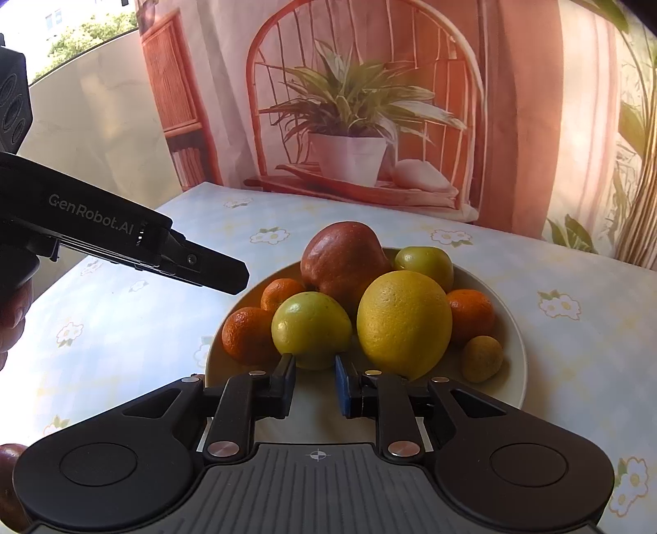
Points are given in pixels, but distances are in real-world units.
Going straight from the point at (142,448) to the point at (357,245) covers 0.170 m.
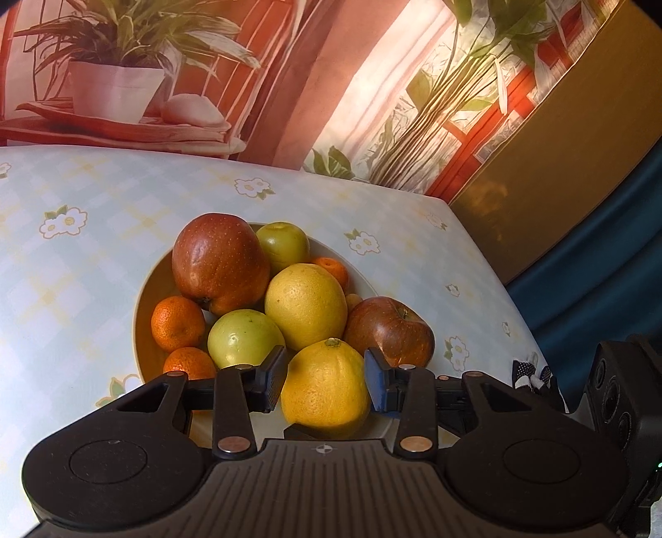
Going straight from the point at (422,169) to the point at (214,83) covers 0.421 m.
